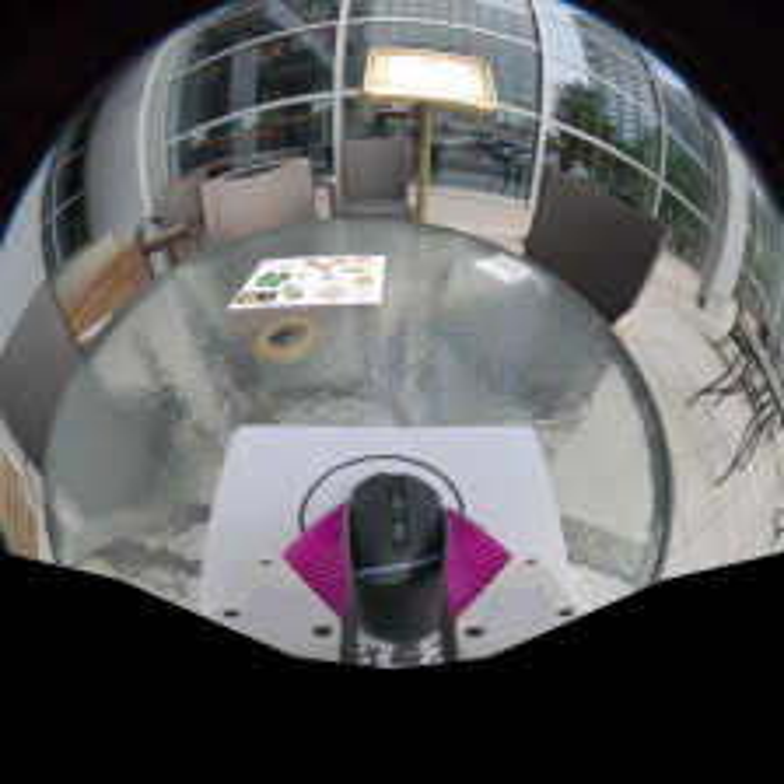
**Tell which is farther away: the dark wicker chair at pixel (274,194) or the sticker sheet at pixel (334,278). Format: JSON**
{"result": "dark wicker chair"}

